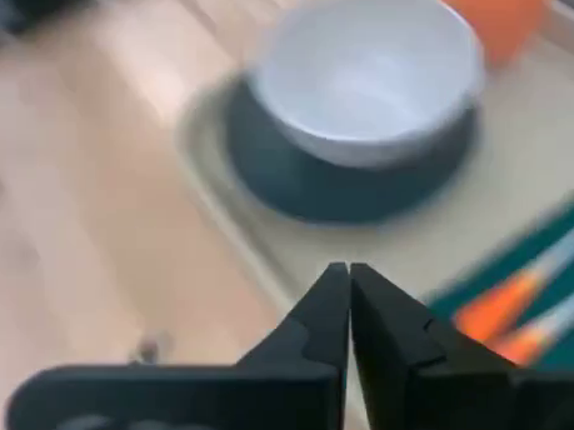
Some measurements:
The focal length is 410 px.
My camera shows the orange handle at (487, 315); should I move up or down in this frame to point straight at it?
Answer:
down
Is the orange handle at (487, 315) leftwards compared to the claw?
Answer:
no
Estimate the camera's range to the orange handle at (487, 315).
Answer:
roughly 25.0 centimetres
